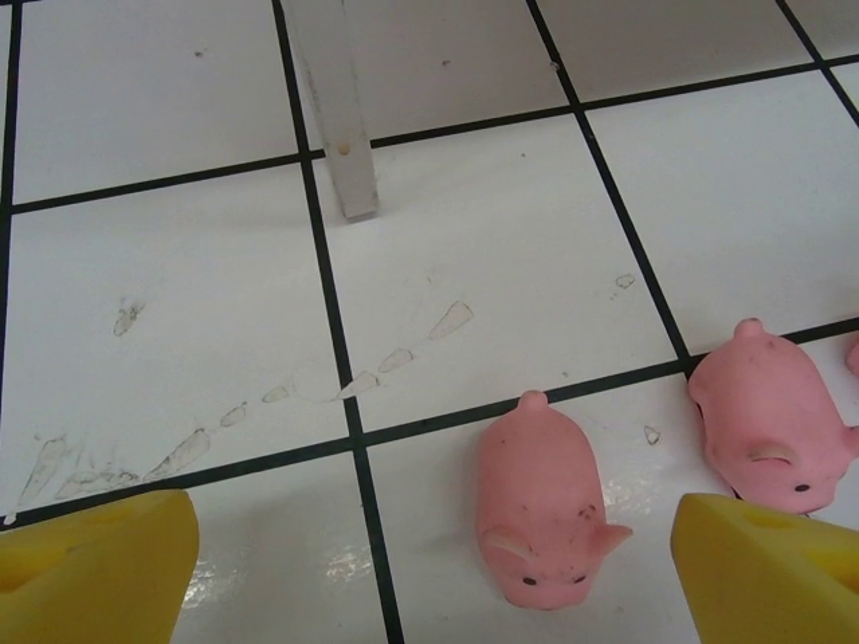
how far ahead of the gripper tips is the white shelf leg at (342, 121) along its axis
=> about 2.8 inches
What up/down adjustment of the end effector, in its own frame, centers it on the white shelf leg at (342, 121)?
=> 2.3 inches up
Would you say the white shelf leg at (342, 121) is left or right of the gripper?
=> left
